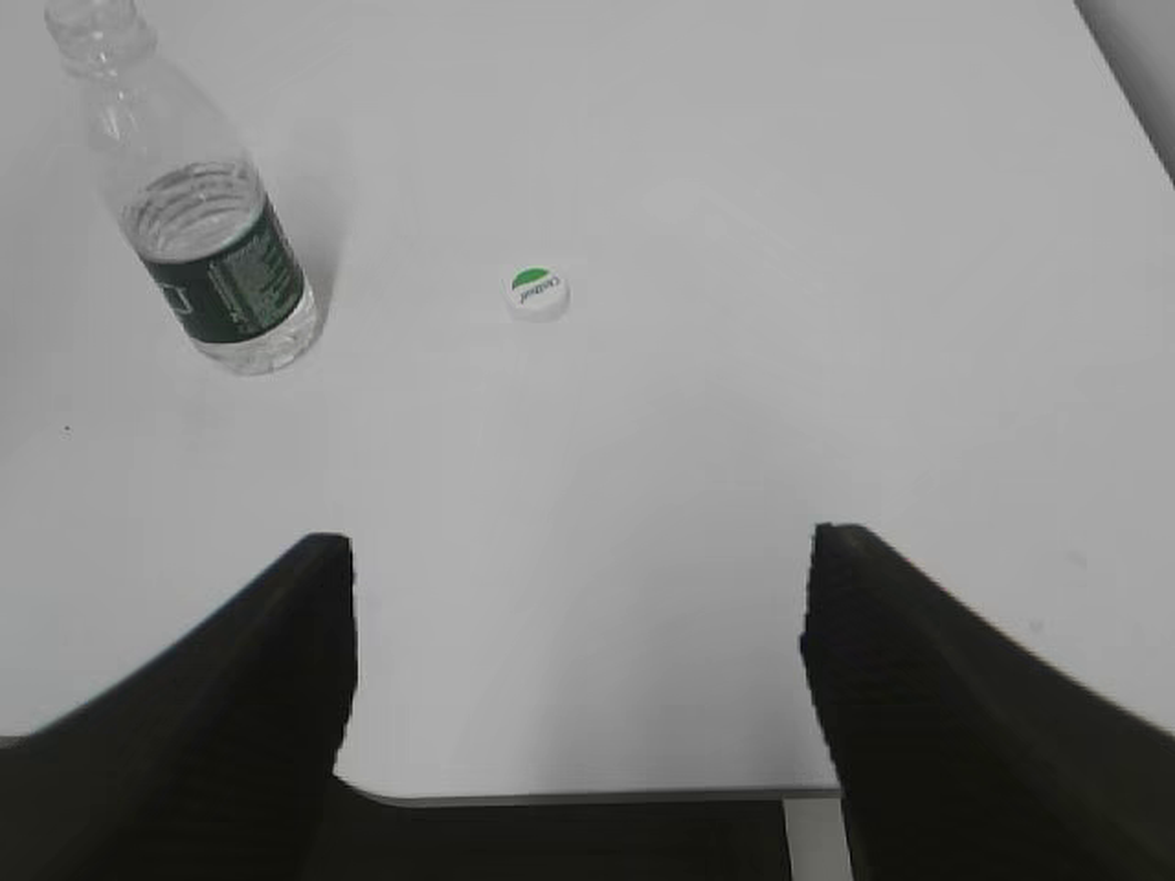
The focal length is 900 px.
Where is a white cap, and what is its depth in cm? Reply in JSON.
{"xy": [540, 294], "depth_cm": 43.0}
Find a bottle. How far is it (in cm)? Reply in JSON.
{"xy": [180, 188], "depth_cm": 33.8}
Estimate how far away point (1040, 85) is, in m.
0.530
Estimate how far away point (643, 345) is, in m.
0.424
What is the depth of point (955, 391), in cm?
40.4
